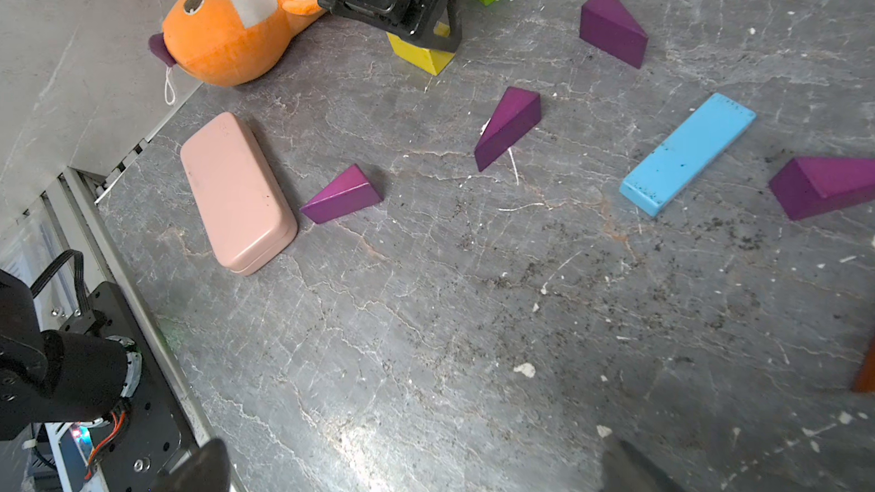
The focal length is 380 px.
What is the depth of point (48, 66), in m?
0.430
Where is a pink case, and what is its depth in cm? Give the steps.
Pixel: (236, 192)
Endpoints: (199, 212), (274, 174)
Size in pixels = sqrt((274 - 199)**2 + (212 - 174)**2) = 84 px
True size ~ 7.4 cm
Depth = focal length * true size / size in pixels = 380 * 7.4 / 84 = 33.5 cm
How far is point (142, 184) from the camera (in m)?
0.429
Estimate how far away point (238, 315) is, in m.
0.325
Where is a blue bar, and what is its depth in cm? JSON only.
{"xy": [688, 152], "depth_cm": 24.6}
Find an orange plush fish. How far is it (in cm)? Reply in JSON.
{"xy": [230, 27], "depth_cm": 35.8}
